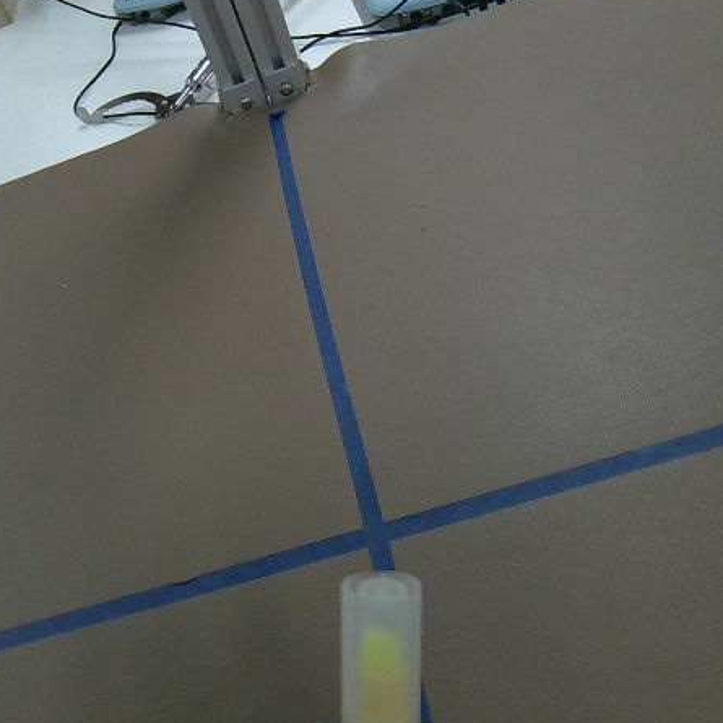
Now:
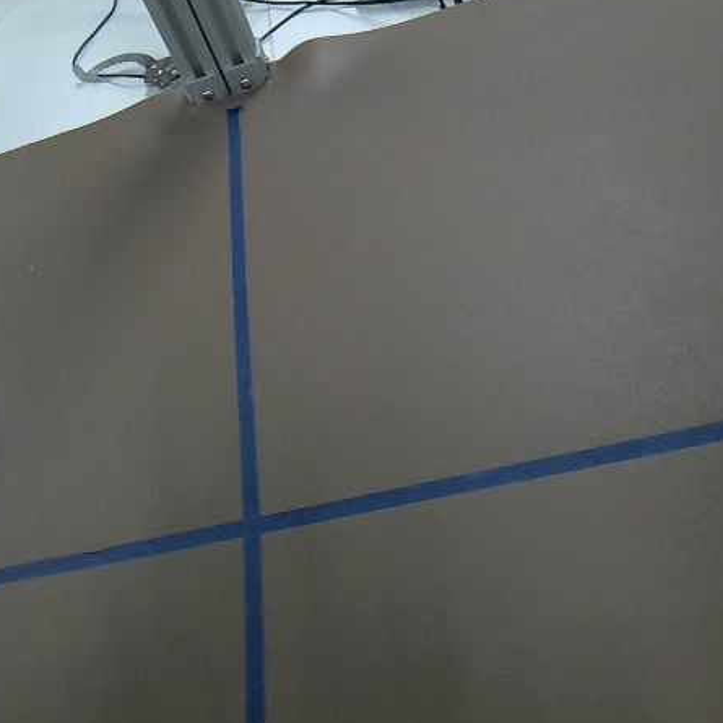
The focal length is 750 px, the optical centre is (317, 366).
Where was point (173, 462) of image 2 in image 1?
[264, 472]
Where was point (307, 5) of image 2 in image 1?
[320, 38]
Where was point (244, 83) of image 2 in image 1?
[285, 89]
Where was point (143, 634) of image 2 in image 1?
[258, 671]
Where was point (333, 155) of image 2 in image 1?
[396, 148]
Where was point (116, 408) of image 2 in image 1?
[186, 421]
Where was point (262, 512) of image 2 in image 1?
[385, 517]
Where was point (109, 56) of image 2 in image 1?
[114, 96]
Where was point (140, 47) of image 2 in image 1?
[147, 87]
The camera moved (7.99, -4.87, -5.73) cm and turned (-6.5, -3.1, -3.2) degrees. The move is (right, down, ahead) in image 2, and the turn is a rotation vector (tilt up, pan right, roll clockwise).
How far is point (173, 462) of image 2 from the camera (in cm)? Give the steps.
Same point in image 1: (264, 472)
Lens distortion: small
Without the rotation = (264, 472) rotated by (6.5, 3.1, 3.2) degrees = (302, 384)
Disparity in x = 302 - 173 = 129 px
Pixels from centre = 302 - 317 = -15 px
Depth = (focal length · move right - pixels from centre · move ahead) / disparity = (750 · 7.99 - (-15) · (-5.73)) / 129 = (5992.5 - 85.95) / 129 = 5906.55 / 129 = 45.8 cm
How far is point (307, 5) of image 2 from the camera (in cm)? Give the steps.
Same point in image 1: (320, 38)
Lens distortion: small
Without the rotation = (320, 38) rotated by (6.5, 3.1, 3.2) degrees = (384, -68)
Disparity in x = 384 - 307 = 77 px
Pixels from centre = 384 - 317 = 67 px
Depth = (focal length · move right - pixels from centre · move ahead) / disparity = (750 · 7.99 - 67 · (-5.73)) / 77 = (5992.5 - (-383.91)) / 77 = 6376.41 / 77 = 82.8 cm
